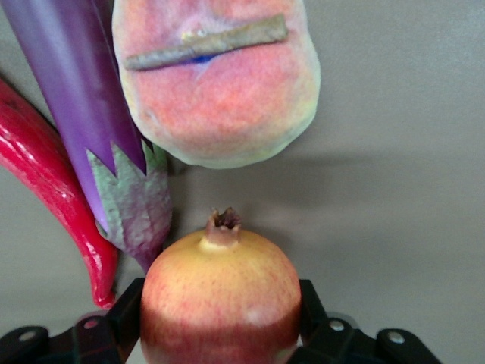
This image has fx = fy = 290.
dist the spot at pixel (325, 85) to the red-yellow fruit at (219, 303):
11.8 cm
the red-yellow fruit at (219, 303) camera distance:
10.4 cm
far object the spot at pixel (31, 154) vs the spot at pixel (256, 303):
the spot at pixel (31, 154)
the spot at pixel (211, 269) depth from viewpoint:
11.1 cm
the spot at pixel (132, 344) camera depth:
13.0 cm
the spot at pixel (325, 85) distance from viewpoint:
15.4 cm
depth of the spot at pixel (273, 190):
16.6 cm
sensor-to-spot at pixel (143, 45) distance:
9.0 cm
